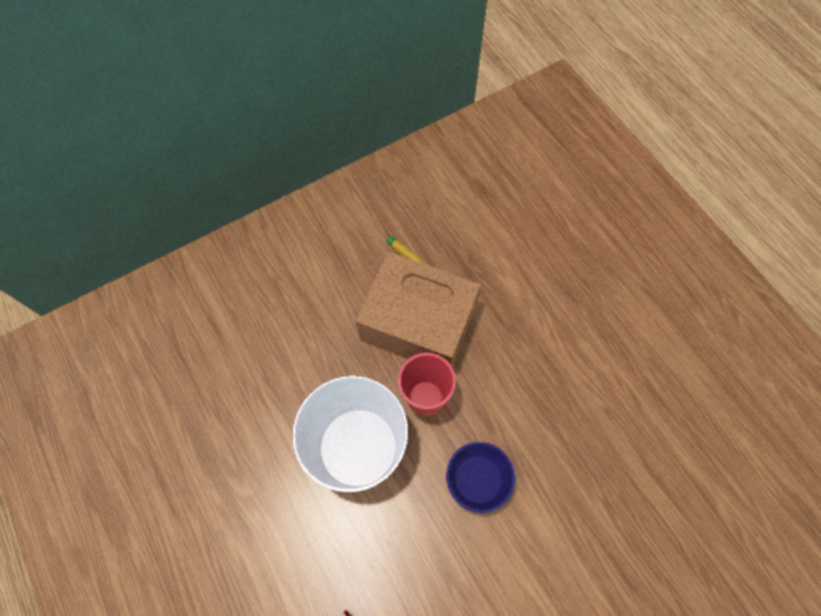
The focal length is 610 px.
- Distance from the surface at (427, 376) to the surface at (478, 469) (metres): 0.13
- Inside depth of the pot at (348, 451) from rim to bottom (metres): 0.10
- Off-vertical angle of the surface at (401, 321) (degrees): 90
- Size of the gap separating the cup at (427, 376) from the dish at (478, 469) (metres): 0.05
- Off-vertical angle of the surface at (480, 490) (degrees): 90
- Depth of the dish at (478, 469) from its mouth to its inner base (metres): 0.03
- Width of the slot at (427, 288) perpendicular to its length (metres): 0.03
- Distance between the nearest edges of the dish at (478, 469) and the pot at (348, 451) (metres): 0.06
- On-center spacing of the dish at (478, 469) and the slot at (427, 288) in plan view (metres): 0.23
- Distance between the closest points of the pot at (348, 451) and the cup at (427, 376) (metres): 0.01
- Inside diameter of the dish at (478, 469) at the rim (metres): 0.07
